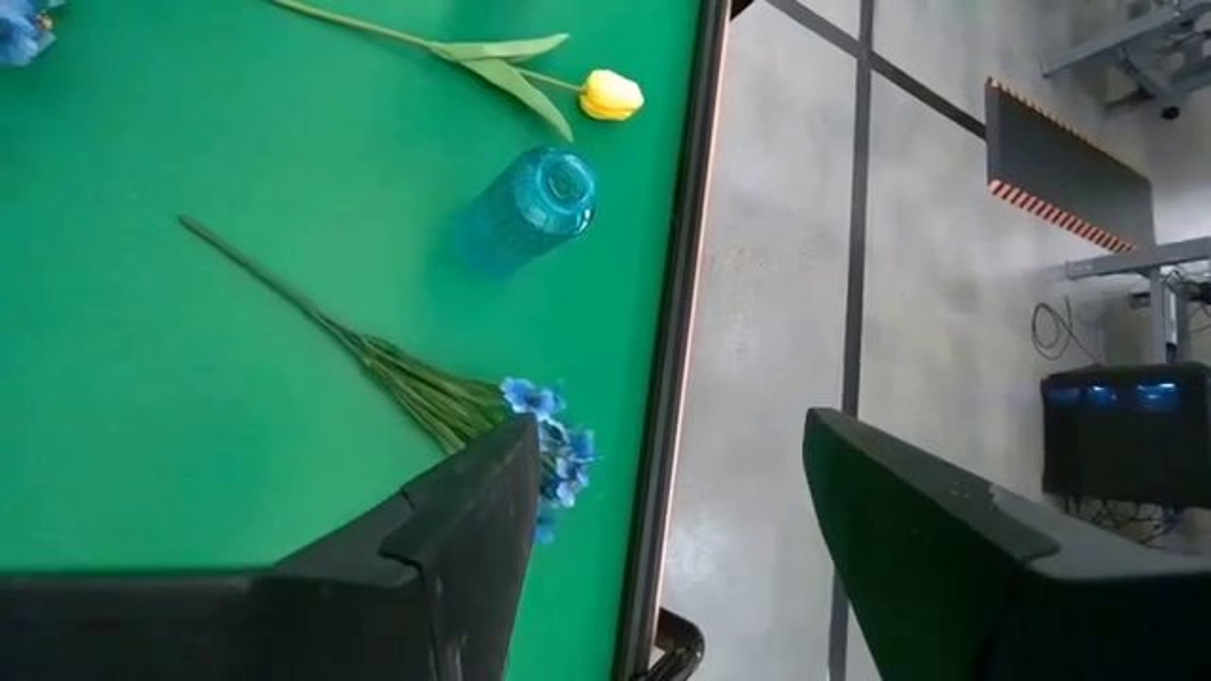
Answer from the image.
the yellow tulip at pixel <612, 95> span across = 45 millimeters
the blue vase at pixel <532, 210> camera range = 336 millimeters
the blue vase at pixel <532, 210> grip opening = 53 millimeters
